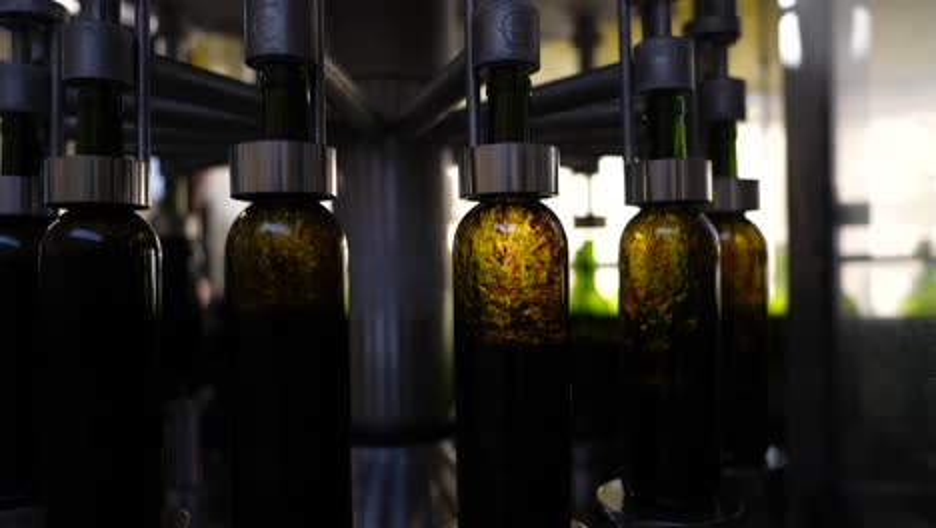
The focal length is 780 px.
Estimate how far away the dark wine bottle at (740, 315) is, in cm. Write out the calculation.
Endpoints: (732, 121), (752, 467)
Real size ≈ 28.7 cm
Size in the image = sqrt((752 - 732)^2 + (467 - 121)^2) = 347 px
Distance = focal length * real size / size in the image = 780 * 28.7 / 347 = 64.5 cm
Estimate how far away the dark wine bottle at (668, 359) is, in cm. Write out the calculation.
Endpoints: (672, 203), (670, 515)
Real size ≈ 20.6 cm
Size in the image = sqrt((672 - 670)^2 + (515 - 203)^2) = 312 px
Distance = focal length * real size / size in the image = 780 * 20.6 / 312 = 51.5 cm
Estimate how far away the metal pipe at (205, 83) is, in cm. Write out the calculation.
Endpoints: (150, 70), (259, 100)
Real size ≈ 7.4 cm
Size in the image = sqrt((259 - 150)^2 + (100 - 70)^2) = 113 px
Distance = focal length * real size / size in the image = 780 * 7.4 / 113 = 51.1 cm
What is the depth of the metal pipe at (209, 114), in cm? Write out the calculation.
Endpoints: (151, 110), (258, 124)
Real size ≈ 8.0 cm
Size in the image = sqrt((258 - 151)^2 + (124 - 110)^2) = 108 px
Distance = focal length * real size / size in the image = 780 * 8.0 / 108 = 57.8 cm
